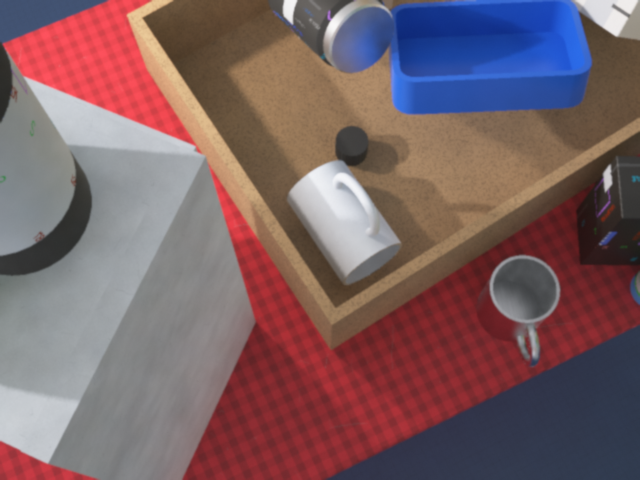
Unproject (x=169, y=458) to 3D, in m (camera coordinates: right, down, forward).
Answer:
(-0.137, 0.199, 0.857)

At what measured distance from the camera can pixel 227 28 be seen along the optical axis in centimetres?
111.2

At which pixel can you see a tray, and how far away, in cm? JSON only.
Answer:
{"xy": [487, 50], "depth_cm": 101.0}

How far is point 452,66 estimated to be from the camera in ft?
3.27

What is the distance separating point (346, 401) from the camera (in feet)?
3.24

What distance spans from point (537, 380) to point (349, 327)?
3.378 feet

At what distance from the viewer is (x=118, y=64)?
3.648ft

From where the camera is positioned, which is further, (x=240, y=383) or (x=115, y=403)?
(x=240, y=383)

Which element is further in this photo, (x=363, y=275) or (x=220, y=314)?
(x=363, y=275)

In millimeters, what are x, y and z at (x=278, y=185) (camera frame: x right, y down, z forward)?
(-47, -62, 1060)

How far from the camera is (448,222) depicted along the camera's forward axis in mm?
1045

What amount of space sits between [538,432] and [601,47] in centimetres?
95.8

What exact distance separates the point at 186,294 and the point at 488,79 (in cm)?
41.1

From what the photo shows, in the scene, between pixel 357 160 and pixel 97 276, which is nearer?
pixel 97 276

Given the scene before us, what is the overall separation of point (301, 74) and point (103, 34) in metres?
0.24

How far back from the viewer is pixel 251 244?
104.1 centimetres

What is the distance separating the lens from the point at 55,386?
0.54 meters

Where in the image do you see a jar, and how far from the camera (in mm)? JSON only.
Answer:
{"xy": [340, 29], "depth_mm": 916}

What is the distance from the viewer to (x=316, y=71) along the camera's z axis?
43.49 inches
